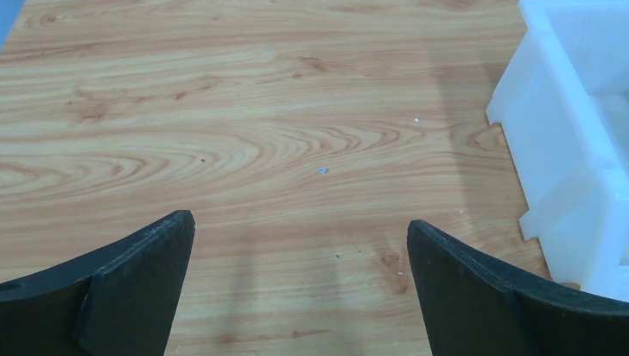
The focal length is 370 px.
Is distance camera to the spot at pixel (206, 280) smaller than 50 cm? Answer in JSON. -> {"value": true}
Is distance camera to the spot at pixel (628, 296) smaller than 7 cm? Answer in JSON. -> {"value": false}
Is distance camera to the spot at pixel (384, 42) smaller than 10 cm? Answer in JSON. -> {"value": false}
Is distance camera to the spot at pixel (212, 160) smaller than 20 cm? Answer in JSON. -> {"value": false}
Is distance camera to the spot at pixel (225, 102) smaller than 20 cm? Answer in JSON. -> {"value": false}
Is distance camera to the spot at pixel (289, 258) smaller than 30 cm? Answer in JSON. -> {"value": true}
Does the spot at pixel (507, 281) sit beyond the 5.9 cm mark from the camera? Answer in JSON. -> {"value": true}
